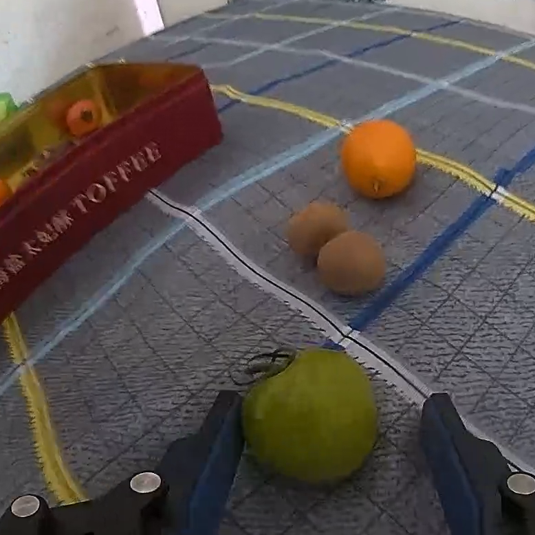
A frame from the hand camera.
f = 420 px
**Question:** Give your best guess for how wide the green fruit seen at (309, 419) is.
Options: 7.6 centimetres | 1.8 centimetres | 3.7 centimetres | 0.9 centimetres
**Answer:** 3.7 centimetres

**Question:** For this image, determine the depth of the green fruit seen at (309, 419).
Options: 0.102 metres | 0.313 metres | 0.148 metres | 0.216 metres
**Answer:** 0.102 metres

